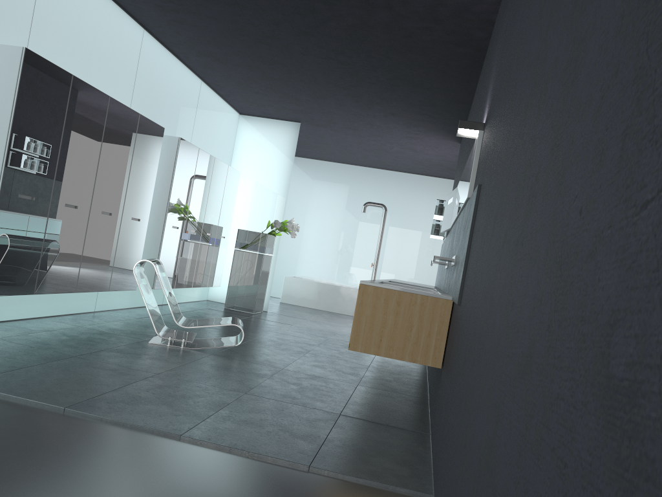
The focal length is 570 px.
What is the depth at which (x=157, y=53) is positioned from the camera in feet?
26.1

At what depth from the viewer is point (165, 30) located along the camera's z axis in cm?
746

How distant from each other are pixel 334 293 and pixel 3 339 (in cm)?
913

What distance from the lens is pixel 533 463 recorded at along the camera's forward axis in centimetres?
111

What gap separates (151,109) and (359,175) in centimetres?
759

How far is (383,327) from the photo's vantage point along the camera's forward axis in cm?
448

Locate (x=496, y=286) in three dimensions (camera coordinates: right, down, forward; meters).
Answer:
(0.61, 0.09, 2.10)

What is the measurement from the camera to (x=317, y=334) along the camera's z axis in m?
9.16

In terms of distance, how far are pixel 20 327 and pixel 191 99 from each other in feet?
15.9

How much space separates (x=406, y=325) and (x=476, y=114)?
3.04 meters

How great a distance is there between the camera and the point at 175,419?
3.74 m

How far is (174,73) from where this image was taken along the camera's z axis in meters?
8.53

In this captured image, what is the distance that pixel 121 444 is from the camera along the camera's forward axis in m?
3.21

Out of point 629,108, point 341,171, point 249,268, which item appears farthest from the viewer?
point 341,171

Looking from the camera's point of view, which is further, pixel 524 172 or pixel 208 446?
pixel 208 446

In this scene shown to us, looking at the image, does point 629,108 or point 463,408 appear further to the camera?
point 463,408

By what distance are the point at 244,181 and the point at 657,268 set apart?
1104 cm

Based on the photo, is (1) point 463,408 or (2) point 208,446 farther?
(2) point 208,446

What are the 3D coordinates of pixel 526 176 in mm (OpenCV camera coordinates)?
(630, -272, 1847)

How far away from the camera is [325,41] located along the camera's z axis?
6907 mm

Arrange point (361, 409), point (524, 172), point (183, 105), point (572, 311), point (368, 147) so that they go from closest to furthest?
point (572, 311) < point (524, 172) < point (361, 409) < point (183, 105) < point (368, 147)

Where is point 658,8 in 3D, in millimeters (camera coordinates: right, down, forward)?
(483, -372, 845)

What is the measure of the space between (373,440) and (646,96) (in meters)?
3.56
